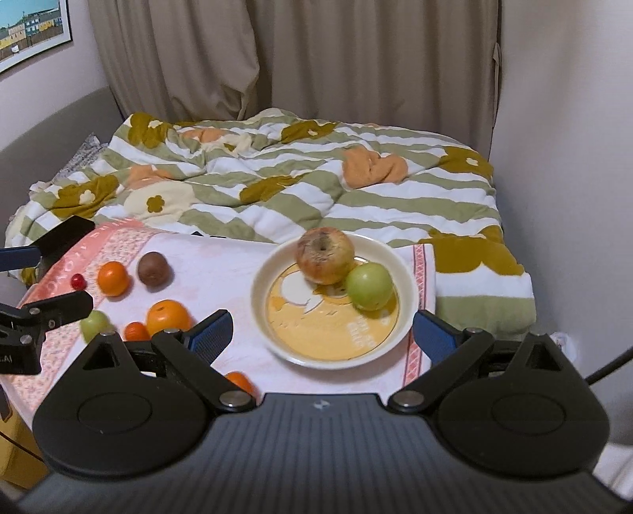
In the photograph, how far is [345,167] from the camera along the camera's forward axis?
0.88 m

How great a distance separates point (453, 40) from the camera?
38.34 inches

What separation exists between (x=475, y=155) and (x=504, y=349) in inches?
44.78

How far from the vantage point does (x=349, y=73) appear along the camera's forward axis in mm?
1225

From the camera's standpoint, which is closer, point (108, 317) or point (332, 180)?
point (108, 317)

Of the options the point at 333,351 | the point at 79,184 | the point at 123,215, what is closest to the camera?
the point at 333,351

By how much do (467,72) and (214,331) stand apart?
1436 mm

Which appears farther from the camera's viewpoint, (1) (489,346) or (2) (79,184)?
(2) (79,184)

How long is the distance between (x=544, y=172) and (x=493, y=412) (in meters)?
0.93

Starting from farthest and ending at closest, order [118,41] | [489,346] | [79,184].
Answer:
[118,41] → [79,184] → [489,346]

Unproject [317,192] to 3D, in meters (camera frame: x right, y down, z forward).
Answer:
(-0.007, -0.144, 0.810)

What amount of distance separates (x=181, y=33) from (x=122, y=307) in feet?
4.55

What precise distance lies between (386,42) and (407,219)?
885 millimetres

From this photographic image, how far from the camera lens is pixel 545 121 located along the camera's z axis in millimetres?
636

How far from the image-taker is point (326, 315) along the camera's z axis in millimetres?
344

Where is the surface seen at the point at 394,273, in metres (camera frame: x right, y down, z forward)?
(0.094, 0.036, 0.368)

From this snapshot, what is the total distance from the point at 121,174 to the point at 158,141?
210 millimetres

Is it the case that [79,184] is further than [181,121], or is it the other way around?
[181,121]

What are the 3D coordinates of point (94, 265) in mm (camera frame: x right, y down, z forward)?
(-424, 38, 433)

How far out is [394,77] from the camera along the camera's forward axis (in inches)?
46.39

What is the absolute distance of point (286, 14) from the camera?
1020 millimetres

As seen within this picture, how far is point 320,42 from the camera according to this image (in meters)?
1.13

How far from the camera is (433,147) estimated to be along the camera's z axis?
101.1cm
